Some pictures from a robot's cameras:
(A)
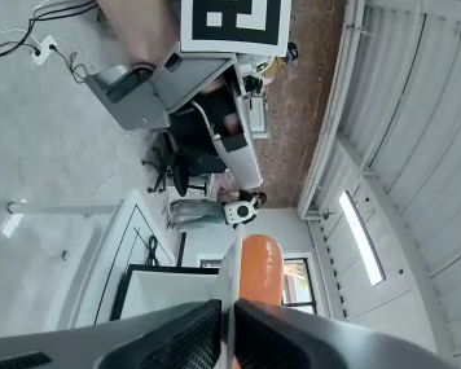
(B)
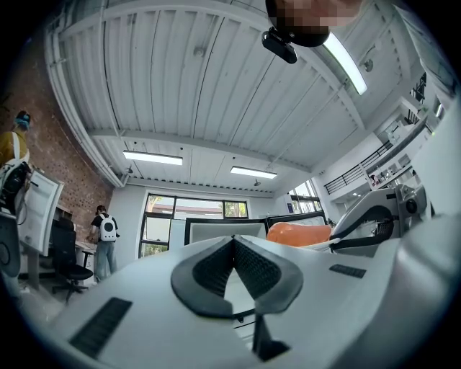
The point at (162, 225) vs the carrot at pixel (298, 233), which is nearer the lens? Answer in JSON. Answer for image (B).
{"estimate": "carrot at pixel (298, 233)"}

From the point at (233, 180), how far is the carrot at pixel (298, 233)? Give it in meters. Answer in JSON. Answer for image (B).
{"estimate_m": 3.31}

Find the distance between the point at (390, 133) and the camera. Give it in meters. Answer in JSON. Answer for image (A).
{"estimate_m": 1.83}

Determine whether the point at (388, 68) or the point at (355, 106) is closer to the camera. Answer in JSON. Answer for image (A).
{"estimate": "point at (388, 68)"}

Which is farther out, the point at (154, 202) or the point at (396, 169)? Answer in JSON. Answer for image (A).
{"estimate": "point at (154, 202)"}

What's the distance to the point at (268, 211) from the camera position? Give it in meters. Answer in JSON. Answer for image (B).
{"estimate_m": 4.19}

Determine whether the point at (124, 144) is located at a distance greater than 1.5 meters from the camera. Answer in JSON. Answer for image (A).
{"estimate": true}

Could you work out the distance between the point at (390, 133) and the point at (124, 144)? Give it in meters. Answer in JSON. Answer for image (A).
{"estimate_m": 2.89}

